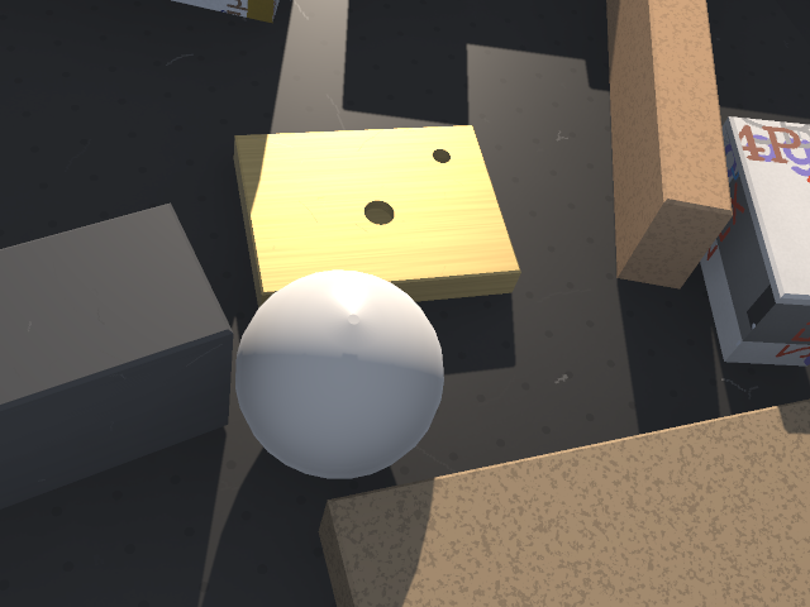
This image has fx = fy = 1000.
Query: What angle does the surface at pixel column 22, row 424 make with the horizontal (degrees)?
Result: 90
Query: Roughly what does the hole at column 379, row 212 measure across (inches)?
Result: 0.3
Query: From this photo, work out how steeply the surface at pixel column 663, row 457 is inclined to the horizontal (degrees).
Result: 0
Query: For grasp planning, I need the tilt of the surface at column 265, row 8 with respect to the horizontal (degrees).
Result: 90
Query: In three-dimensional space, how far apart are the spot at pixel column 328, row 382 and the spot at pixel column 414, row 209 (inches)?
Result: 3.0
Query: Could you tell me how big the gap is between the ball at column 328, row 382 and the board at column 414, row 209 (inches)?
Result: 0.4
